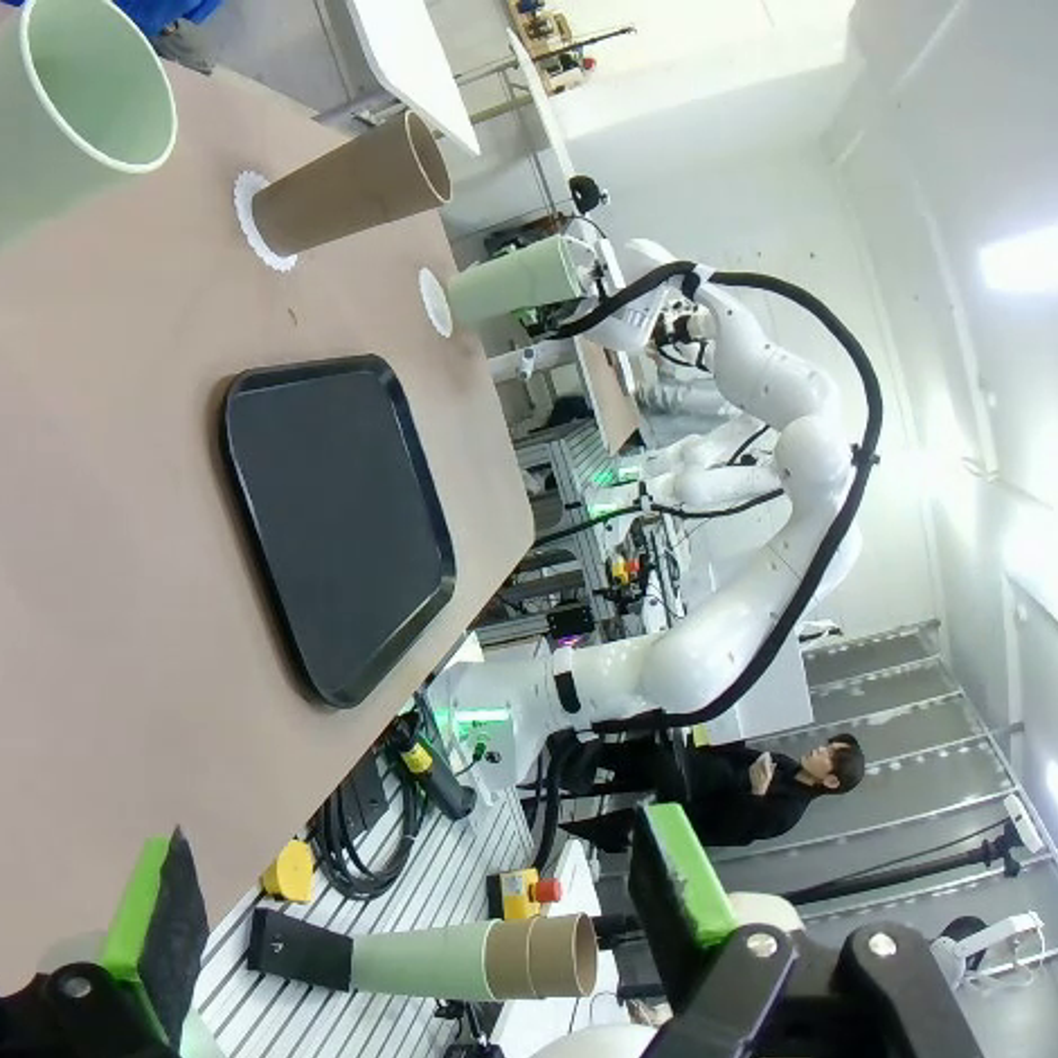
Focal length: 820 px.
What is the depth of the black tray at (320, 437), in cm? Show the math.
True span ≈ 26.2 cm
Edge pixels: (296, 366), (391, 664)
Span in the image = √((391 − 296)² + (664 − 366)²) = 313 px
Depth = focal length × true span / span in the image = 820 × 26.2 / 313 = 68.6 cm
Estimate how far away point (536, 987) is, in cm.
69.5
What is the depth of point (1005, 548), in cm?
353.5
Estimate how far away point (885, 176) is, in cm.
372.8
